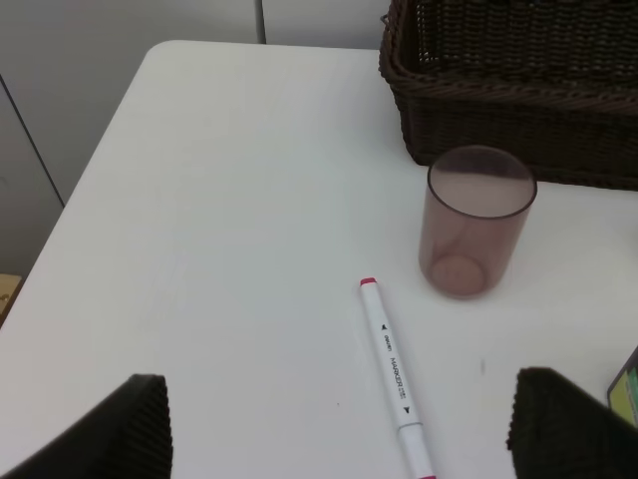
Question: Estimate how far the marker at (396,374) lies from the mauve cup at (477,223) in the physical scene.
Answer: 10.0 cm.

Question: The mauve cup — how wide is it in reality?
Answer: 5.9 cm.

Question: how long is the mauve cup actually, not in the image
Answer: 10.1 cm.

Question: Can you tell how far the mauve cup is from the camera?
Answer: 34.3 cm.

